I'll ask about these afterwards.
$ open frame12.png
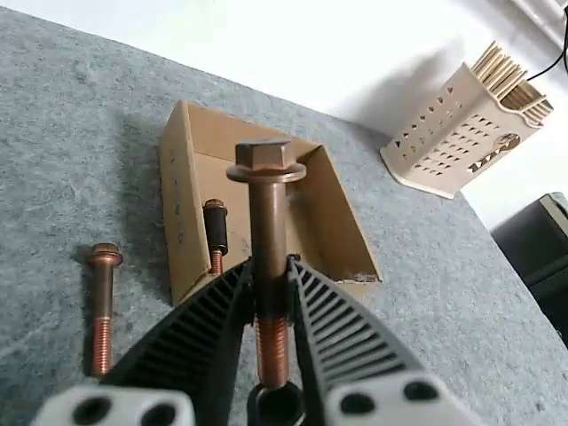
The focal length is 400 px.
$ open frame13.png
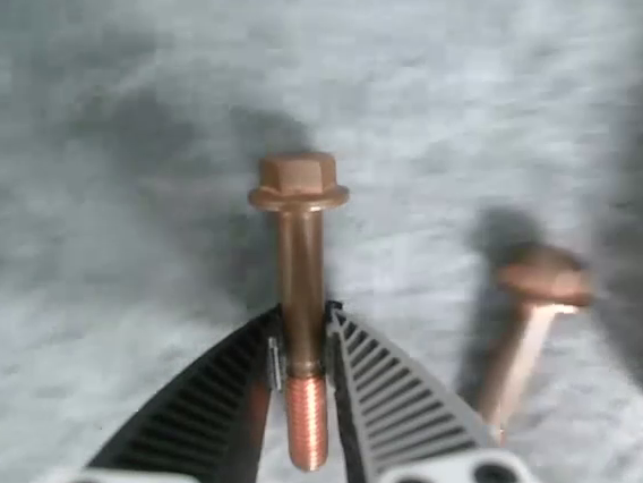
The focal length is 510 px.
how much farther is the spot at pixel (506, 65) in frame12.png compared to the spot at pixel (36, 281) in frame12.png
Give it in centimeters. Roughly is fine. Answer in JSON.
{"value_cm": 30}
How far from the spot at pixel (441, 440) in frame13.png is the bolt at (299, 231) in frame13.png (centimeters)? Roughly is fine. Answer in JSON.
{"value_cm": 5}
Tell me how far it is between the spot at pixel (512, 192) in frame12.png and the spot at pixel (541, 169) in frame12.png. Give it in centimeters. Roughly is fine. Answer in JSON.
{"value_cm": 9}
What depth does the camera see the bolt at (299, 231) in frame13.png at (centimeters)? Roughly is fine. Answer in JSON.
{"value_cm": 11}
